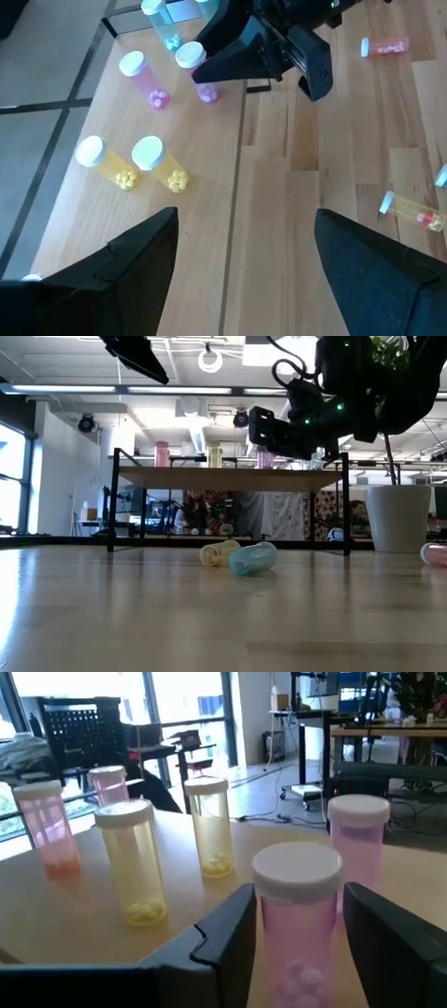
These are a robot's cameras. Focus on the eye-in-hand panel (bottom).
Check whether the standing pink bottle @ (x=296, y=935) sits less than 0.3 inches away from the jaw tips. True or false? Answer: False
